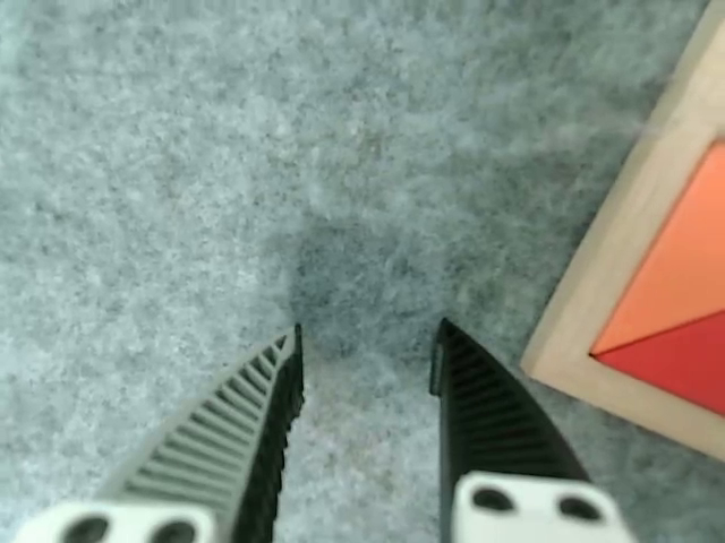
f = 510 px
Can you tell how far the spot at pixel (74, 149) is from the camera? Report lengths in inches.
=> about 4 in
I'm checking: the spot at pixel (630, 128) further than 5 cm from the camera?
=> yes
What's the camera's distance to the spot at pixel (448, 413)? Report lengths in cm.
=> about 9 cm
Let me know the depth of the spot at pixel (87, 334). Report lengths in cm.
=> about 12 cm
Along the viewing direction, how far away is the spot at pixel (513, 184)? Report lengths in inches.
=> about 4 in
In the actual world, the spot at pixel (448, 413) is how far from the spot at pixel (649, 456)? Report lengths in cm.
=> about 6 cm
